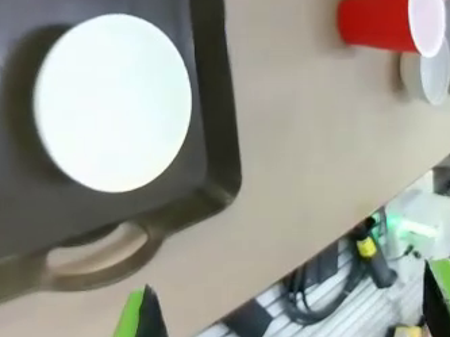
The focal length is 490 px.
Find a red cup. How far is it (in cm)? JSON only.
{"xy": [397, 16], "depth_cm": 52.7}
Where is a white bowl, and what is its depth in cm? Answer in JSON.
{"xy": [425, 75], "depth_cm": 72.8}
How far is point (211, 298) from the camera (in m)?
0.466
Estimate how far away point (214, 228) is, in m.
0.470
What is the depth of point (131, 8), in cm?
37.9
